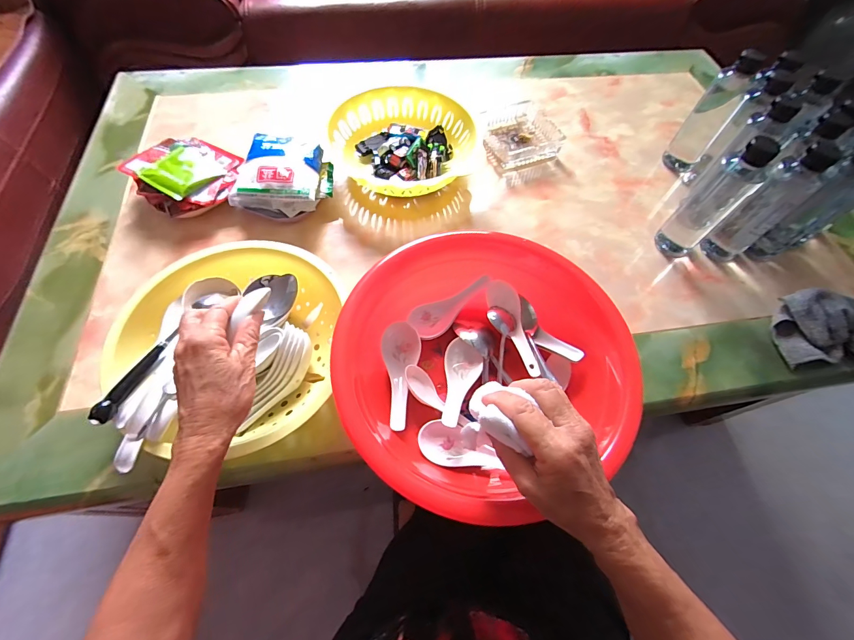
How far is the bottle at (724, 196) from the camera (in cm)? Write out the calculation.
Opposite edges: (661, 252), (776, 141)
Physical size ≈ 20.9 cm
Size in pixels = √((776 − 661)² + (252 − 141)²) = 160 px
Focal length ≈ 370 px
Depth = focal length × physical size / size in pixels = 370 × 20.9 / 160 = 48.3 cm
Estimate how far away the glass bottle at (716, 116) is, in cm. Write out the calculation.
Opposite edges: (755, 49), (670, 171)
Physical size ≈ 23.5 cm
Size in pixels = √((755 − 670)² + (171 − 49)²) = 149 px
Depth = focal length × physical size / size in pixels = 370 × 23.5 / 149 = 58.4 cm
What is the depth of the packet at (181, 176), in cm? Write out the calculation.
Opposite edges: (152, 187), (213, 152)
Physical size ≈ 10.2 cm
Size in pixels = √((213 − 152)² + (187 − 152)²) = 70 px
Depth = focal length × physical size / size in pixels = 370 × 10.2 / 70 = 53.9 cm
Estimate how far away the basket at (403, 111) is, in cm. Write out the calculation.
Opposite edges: (328, 141), (477, 141)
Physical size ≈ 24.4 cm
Size in pixels = 477 − 328 = 149 px
Depth = focal length × physical size / size in pixels = 370 × 24.4 / 149 = 60.6 cm
